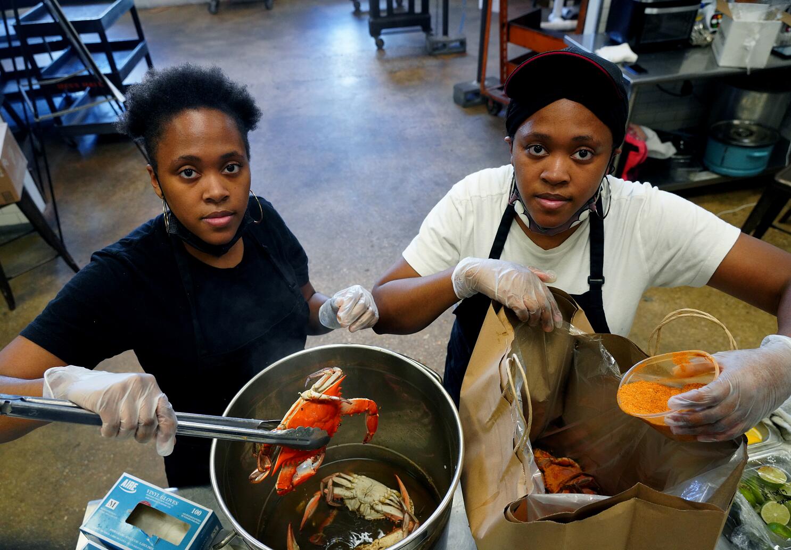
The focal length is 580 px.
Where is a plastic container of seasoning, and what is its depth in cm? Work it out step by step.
Position in the image: (664, 385)
Endpoints: (624, 411), (710, 356)
Span in pixels = sqrt((710 - 624)^2 + (411 - 356)^2) = 102 px
Actual span: about 12.8 cm
Distance = focal length * actual span / span in pixels = 580 * 12.8 / 102 = 72.8 cm
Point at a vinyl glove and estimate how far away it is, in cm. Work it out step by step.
Position in the image: (118, 402)
Endpoints: (45, 371), (175, 429)
Span in pixels = sqrt((175 - 45)^2 + (429 - 371)^2) = 142 px
Actual span: about 17.2 cm
Distance = focal length * actual span / span in pixels = 580 * 17.2 / 142 = 70.3 cm
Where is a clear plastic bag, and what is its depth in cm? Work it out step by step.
Position in the image: (597, 426)
Endpoints: (502, 362), (725, 507)
Span in pixels = sqrt((725 - 502)^2 + (507 - 362)^2) = 266 px
Actual span: about 35.5 cm
Distance = focal length * actual span / span in pixels = 580 * 35.5 / 266 = 77.4 cm
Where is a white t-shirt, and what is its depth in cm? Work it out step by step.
Position in the image: (628, 240)
Endpoints: (421, 226), (725, 252)
Span in pixels = sqrt((725 - 421)^2 + (252 - 226)^2) = 305 px
Actual span: about 50.6 cm
Distance = focal length * actual span / span in pixels = 580 * 50.6 / 305 = 96.2 cm
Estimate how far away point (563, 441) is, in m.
0.848
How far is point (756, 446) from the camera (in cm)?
86.6
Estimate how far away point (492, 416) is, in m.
0.692
